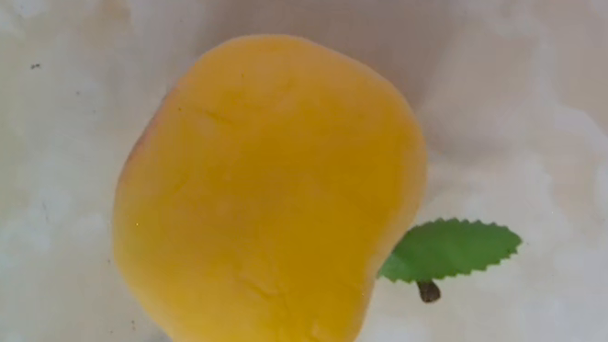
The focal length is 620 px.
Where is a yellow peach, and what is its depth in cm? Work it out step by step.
Location: (274, 170)
Edges: (135, 144), (382, 262)
Apparent size = √((382 - 135)² + (262 - 144)²) = 274 px
Real size ≈ 6.0 cm
Distance from the camera = focal length × real size / apparent size = 620 × 6.0 / 274 = 13.6 cm
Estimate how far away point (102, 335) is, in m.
0.212
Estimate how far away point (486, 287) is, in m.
0.187
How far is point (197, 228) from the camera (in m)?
0.127
